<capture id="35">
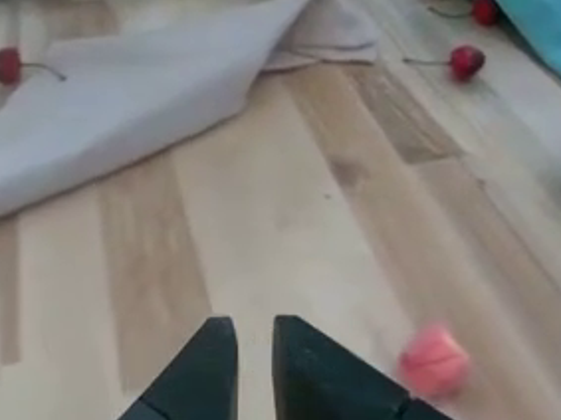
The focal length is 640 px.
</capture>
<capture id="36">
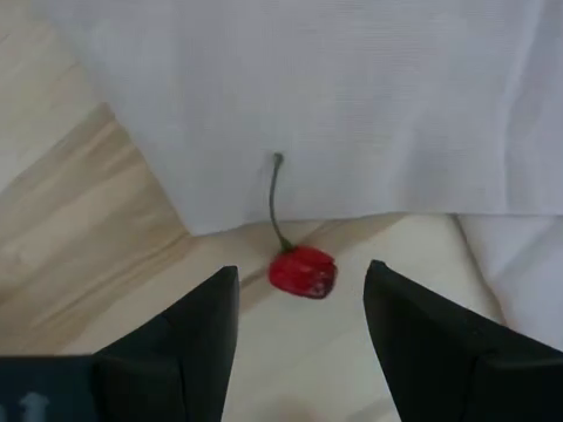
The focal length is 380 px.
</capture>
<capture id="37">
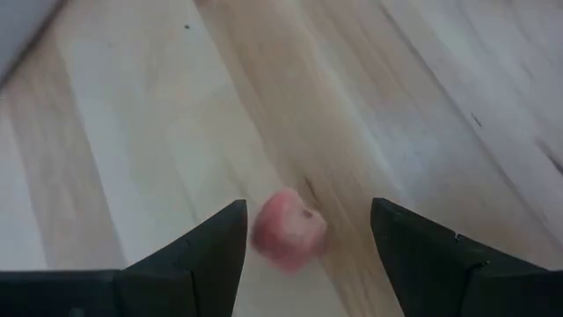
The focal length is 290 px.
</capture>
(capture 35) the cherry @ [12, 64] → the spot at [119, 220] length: 6.5 in
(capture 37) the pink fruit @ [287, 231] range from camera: 4.1 in
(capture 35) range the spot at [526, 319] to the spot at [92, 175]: 9.0 in
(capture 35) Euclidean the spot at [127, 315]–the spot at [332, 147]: 6.4 in
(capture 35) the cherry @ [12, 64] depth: 16.4 in
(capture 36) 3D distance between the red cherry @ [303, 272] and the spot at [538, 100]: 4.0 in
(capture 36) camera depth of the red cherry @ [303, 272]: 5.5 in
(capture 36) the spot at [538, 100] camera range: 5.3 in
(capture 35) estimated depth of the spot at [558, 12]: 18.2 in
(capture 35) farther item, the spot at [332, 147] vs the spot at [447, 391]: the spot at [332, 147]
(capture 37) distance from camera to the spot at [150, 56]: 6.1 in
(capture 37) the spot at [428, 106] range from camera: 4.6 in
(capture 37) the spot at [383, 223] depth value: 3.7 in
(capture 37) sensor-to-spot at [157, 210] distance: 5.5 in
